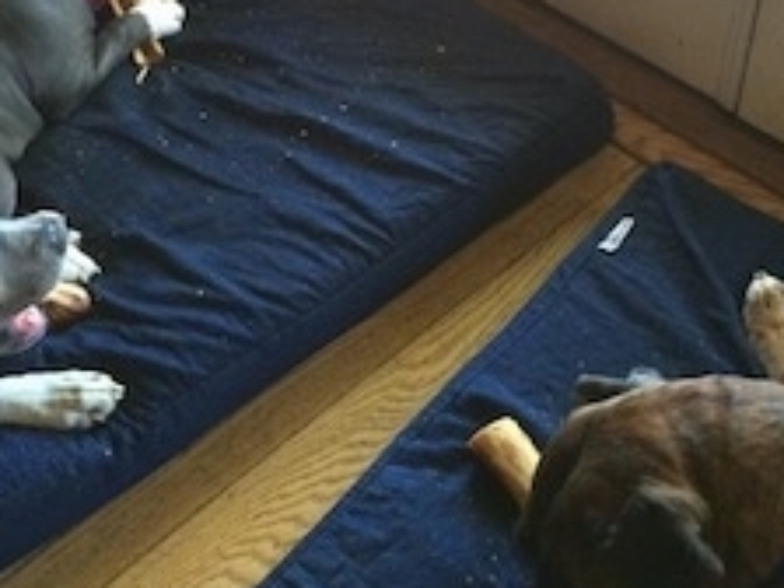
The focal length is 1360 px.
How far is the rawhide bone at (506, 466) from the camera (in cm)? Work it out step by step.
Endpoints: (472, 435), (527, 500)
Real size ~ 13.9 cm
Apparent size = sqrt((527 - 472)**2 + (500 - 435)**2) = 85 px
Distance from the camera = focal length * real size / apparent size = 1360 * 13.9 / 85 = 222.4 cm
